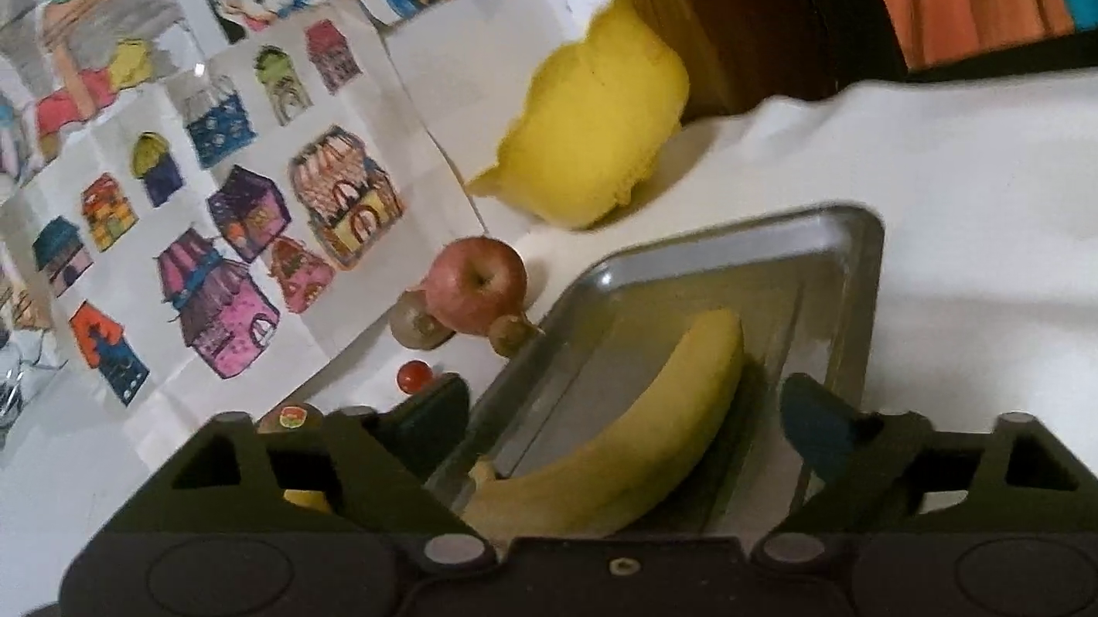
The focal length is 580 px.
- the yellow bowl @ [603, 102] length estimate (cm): 16.9
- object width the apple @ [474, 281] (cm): 7.1
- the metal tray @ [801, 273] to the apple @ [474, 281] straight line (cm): 21.4
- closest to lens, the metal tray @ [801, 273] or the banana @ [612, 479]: banana
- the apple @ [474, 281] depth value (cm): 38.3
